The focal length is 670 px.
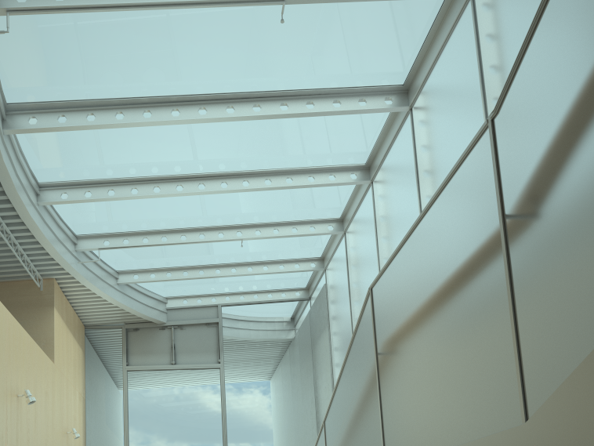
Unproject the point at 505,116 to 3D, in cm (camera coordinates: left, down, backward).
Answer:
(-64, -31, -227)

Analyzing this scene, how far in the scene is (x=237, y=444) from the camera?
42.2ft

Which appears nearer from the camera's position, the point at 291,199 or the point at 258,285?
the point at 291,199

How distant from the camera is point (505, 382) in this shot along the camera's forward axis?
6.88 feet

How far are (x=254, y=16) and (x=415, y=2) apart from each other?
59.7 inches

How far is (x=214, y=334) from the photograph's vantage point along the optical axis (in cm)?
1386

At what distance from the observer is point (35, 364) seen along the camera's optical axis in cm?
894

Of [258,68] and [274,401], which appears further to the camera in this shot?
[274,401]

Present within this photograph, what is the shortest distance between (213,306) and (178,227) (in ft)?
11.8

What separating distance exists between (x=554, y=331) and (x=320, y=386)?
1152cm

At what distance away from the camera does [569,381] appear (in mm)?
1719

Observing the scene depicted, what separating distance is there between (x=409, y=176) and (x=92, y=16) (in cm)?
373

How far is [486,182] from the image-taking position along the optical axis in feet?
7.78

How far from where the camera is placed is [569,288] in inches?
71.1

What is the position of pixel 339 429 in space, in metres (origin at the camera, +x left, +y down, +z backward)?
(-0.30, 1.36, -4.37)

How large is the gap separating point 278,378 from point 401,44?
25.6 ft

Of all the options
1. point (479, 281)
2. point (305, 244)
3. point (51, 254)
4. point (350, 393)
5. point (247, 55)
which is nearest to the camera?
point (479, 281)

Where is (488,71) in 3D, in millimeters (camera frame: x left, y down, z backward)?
(-1599, -1196, -6300)

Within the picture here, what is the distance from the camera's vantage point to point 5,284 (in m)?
10.6

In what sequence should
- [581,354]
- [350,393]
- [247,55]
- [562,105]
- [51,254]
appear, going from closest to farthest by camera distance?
1. [581,354]
2. [562,105]
3. [350,393]
4. [247,55]
5. [51,254]

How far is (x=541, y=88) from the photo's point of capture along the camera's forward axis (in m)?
2.07

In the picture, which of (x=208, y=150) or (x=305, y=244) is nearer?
(x=208, y=150)

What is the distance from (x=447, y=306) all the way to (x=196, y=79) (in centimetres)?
553
